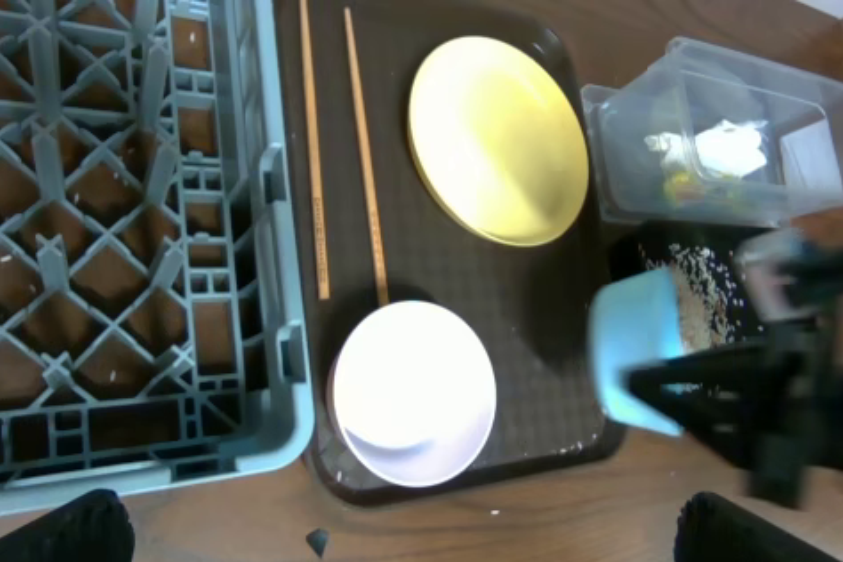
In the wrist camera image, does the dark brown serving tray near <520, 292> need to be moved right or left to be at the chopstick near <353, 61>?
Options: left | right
left
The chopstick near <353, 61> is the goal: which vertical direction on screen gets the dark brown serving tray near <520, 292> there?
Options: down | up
up
